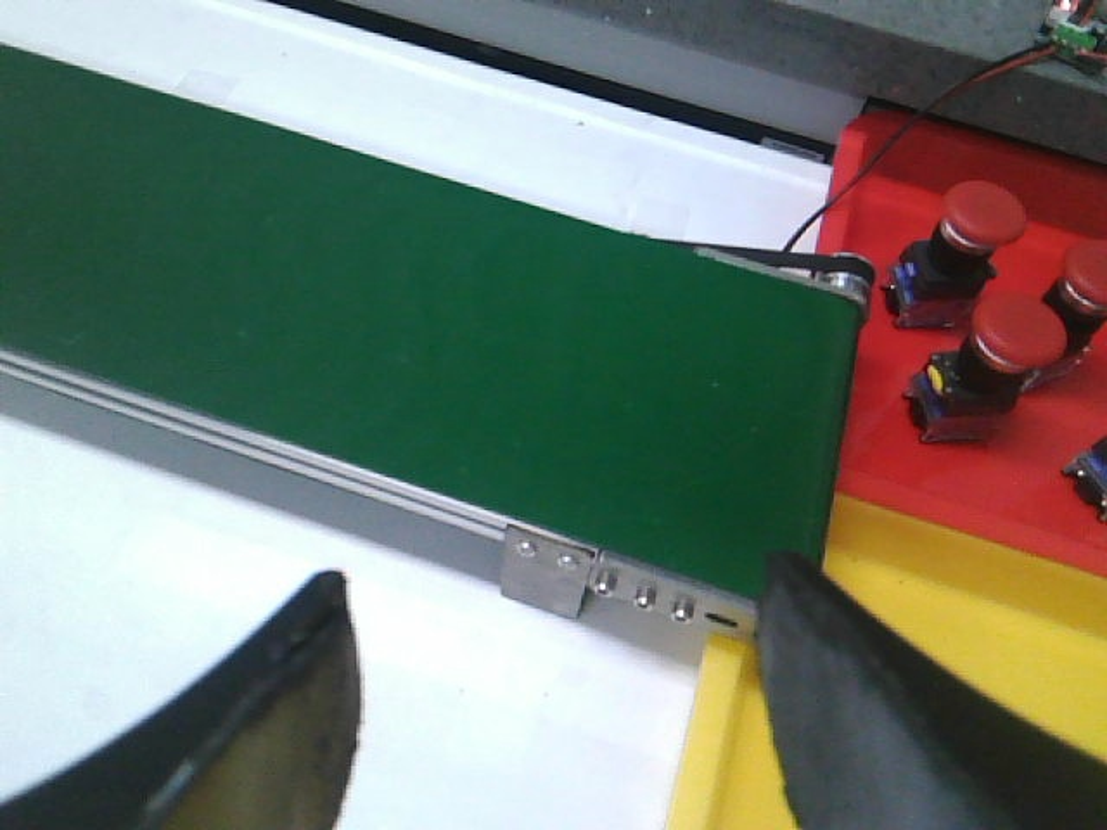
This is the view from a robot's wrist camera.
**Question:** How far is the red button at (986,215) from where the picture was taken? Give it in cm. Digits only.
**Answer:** 38.7

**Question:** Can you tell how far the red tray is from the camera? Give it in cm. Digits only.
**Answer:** 39.7

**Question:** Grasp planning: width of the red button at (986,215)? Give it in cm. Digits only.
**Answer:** 3.5

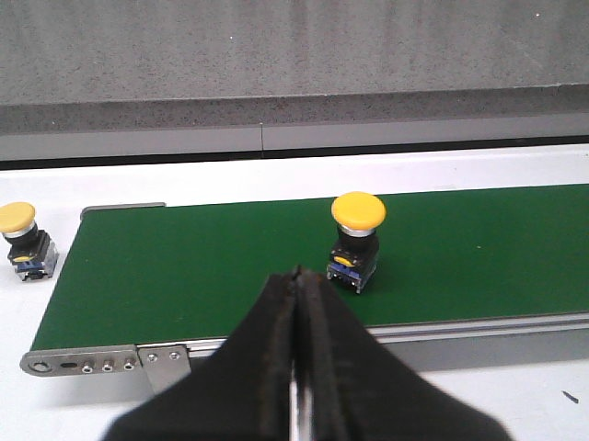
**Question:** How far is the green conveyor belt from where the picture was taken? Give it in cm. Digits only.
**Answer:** 37.2

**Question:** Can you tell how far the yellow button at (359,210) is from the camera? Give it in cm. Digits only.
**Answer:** 32.3

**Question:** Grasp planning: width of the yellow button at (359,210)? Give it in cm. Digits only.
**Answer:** 3.9

